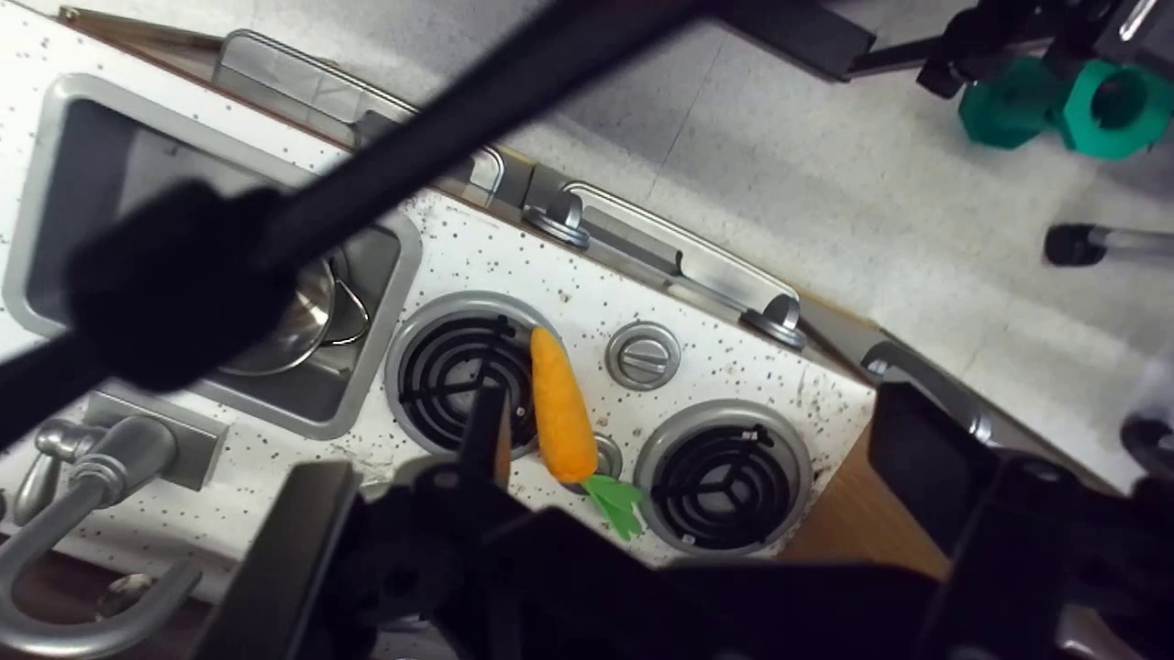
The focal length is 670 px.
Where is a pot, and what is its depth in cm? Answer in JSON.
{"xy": [308, 326], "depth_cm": 47.5}
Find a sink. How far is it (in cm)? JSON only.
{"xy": [40, 201], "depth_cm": 44.9}
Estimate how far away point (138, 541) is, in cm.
53.2
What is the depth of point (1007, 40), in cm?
29.9
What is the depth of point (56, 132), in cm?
42.9
